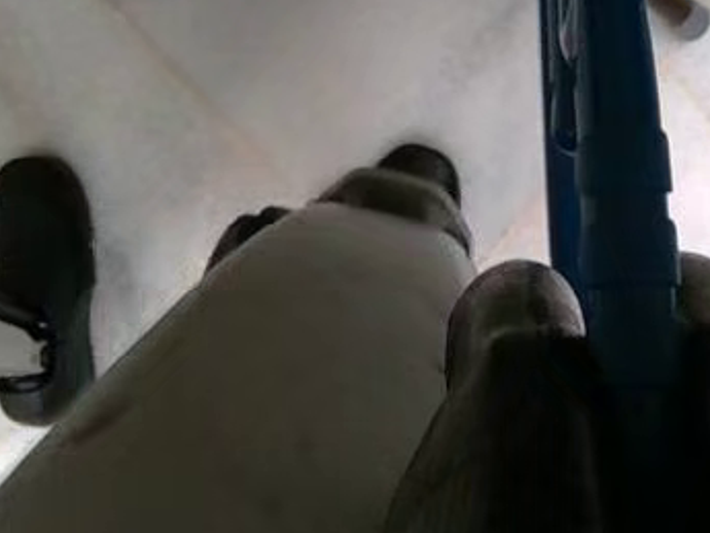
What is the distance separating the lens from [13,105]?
23.65 inches

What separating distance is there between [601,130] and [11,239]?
57.2cm

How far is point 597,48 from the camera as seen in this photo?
0.077 metres

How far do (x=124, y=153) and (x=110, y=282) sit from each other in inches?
3.56

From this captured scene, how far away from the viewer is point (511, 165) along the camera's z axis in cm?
56.9

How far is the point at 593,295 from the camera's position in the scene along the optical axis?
0.071 m

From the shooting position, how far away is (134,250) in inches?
23.80

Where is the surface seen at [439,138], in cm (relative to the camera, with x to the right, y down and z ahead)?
(5.9, -8.8, 57.2)

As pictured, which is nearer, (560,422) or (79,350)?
(560,422)

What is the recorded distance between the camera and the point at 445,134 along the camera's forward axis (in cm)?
57.1

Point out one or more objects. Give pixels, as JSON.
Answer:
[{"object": "blue hanger", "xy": [606, 11]}, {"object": "khaki leg", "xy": [223, 445]}]

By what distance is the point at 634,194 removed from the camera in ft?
0.238

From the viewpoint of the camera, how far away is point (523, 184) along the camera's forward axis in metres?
0.569

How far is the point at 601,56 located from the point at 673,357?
0.029 m

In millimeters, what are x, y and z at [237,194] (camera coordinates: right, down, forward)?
(-79, -50, 594)

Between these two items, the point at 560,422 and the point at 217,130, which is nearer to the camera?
the point at 560,422

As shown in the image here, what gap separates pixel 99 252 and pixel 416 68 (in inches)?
9.96

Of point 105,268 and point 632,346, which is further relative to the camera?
point 105,268
